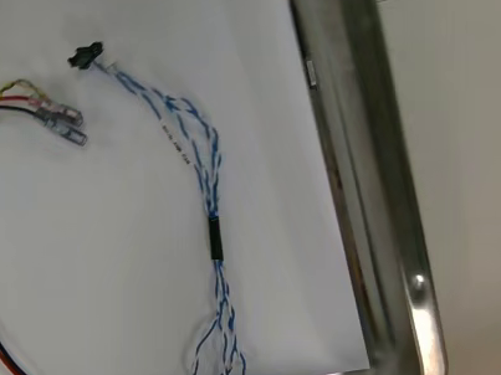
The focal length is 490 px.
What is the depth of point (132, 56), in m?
0.198
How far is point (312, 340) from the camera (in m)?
0.229
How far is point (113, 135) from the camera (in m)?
0.206
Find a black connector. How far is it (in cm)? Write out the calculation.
Position in the image: (82, 56)
Endpoints: (74, 68), (97, 42)
Span in pixels = sqrt((97 - 74)^2 + (68 - 42)^2) = 35 px
True span ≈ 1.4 cm
Distance from the camera = focal length * true span / span in pixels = 490 * 1.4 / 35 = 19.6 cm
